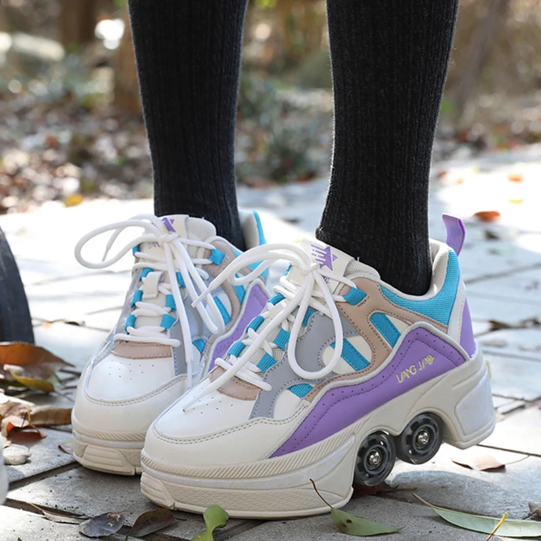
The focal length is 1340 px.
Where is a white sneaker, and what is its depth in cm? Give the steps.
Location: (325, 389)
Endpoints: (144, 492), (466, 308)
Span in pixels = sqrt((466 - 144)^2 + (492 - 308)^2) = 371 px
Physical span: about 24.3 cm
Depth = focal length * physical span / span in pixels = 1340 * 24.3 / 371 = 87.8 cm
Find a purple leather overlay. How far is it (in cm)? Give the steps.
Location: (375, 389)
Endpoints: (272, 454), (448, 343)
Span in pixels = sqrt((448 - 272)^2 + (454 - 343)^2) = 208 px
Physical span: about 13.7 cm
Depth = focal length * physical span / span in pixels = 1340 * 13.7 / 208 = 88.3 cm
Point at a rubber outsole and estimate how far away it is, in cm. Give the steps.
Location: (331, 468)
Endpoints: (163, 506), (490, 397)
Span in pixels = sqrt((490 - 163)^2 + (506 - 397)^2) = 345 px
Physical span: about 22.2 cm
Depth = focal length * physical span / span in pixels = 1340 * 22.2 / 345 = 86.2 cm
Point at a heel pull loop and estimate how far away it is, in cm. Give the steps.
Location: (454, 232)
Endpoints: (450, 214), (459, 254)
Span in pixels = sqrt((459 - 450)^2 + (254 - 214)^2) = 41 px
Physical span: about 3.0 cm
Depth = focal length * physical span / span in pixels = 1340 * 3.0 / 41 = 98.0 cm
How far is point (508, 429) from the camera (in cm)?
102.0
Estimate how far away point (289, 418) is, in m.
0.864
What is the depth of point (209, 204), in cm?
102.3
